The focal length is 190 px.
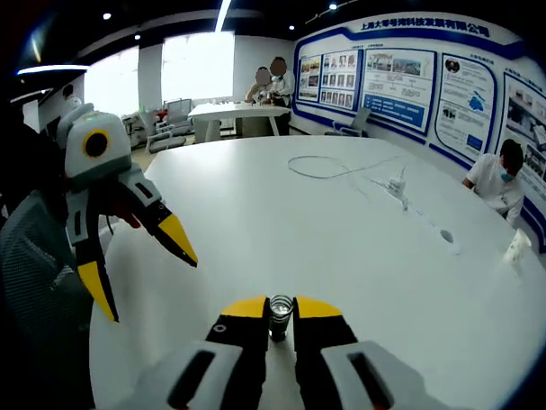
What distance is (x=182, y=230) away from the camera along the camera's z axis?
144 millimetres

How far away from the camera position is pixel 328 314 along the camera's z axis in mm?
80

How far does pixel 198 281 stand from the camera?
7.71 inches

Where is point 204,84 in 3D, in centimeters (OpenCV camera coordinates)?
(-161.7, -279.2, 354.3)

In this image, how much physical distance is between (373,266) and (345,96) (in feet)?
10.597

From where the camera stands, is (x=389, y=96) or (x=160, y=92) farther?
(x=160, y=92)

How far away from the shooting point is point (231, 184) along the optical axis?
15.48 inches

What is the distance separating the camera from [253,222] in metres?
0.291

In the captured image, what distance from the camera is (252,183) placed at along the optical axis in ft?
1.310

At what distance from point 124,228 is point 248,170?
1.012 feet

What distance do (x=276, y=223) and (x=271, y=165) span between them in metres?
0.239

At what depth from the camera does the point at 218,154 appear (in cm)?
55.7

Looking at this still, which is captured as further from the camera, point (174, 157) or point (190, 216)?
point (174, 157)

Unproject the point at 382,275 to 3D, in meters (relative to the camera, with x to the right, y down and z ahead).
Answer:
(0.141, 0.091, 0.203)

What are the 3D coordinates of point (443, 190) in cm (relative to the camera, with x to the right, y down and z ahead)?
(57.1, -5.2, 44.0)

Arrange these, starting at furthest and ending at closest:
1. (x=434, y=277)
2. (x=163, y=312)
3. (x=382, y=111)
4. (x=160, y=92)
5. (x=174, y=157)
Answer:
1. (x=160, y=92)
2. (x=382, y=111)
3. (x=174, y=157)
4. (x=434, y=277)
5. (x=163, y=312)

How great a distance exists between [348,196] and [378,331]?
0.893 ft

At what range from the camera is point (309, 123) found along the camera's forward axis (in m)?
3.867

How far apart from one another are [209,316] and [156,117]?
13.834ft

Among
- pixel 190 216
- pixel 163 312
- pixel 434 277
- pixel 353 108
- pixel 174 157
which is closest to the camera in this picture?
pixel 163 312

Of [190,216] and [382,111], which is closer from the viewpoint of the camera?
[190,216]

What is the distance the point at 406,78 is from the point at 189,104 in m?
3.303

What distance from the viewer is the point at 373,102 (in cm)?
210.8
